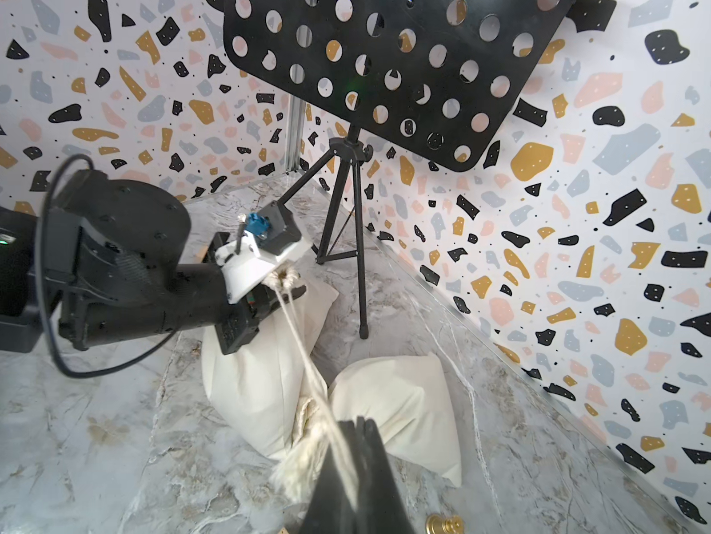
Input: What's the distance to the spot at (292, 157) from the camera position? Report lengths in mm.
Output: It's about 910 millimetres away.
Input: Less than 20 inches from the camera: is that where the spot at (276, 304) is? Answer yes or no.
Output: yes
